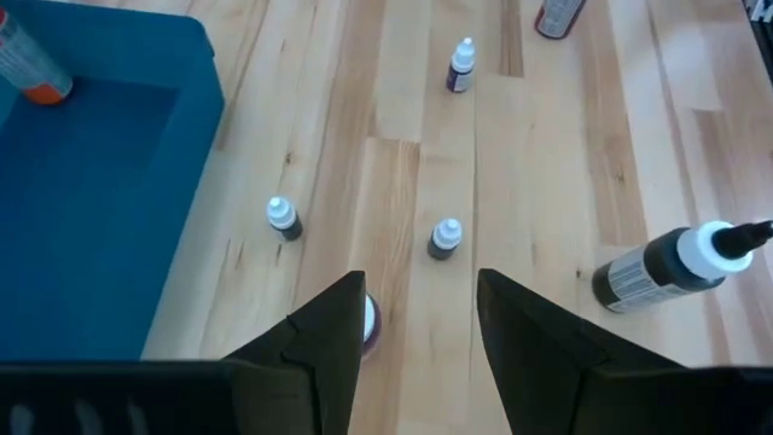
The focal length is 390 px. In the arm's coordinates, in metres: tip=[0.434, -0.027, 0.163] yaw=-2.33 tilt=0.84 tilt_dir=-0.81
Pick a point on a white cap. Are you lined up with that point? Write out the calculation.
White cap: at (703, 253)
Going straight down, the gripper lands at: (393, 370)
Error right in the image ≈ 0.150 m
Error up in the image ≈ 0.043 m
Image right, in the arm's axes = (cos(yaw), sin(yaw)) = (cos(-2.33), sin(-2.33)) = (-0.688, -0.725)
Image up, in the arm's axes = (-sin(yaw), cos(yaw)) = (0.725, -0.688)
Move = error right · image right + error up · image up = 0.150 · (-0.688, -0.725) + 0.043 · (0.725, -0.688) = (-0.072, -0.138) m
Goal = tip + move = (0.434, -0.027) + (-0.072, -0.138) = (0.362, -0.165) m
Length of the move = √((-0.072)² + (-0.138)²) = 0.156 m
Lined up (within 0.02 m)? 0.156 ≥ 0.02, so no
